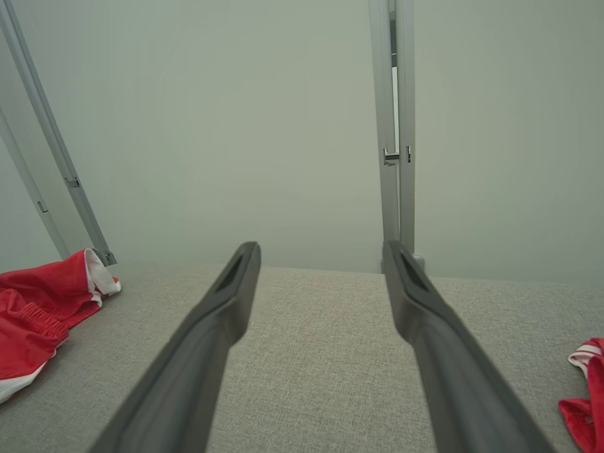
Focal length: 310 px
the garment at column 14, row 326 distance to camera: 338 mm.
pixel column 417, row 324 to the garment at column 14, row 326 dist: 444 mm.
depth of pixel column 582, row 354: 253 mm.
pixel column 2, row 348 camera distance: 327 mm.
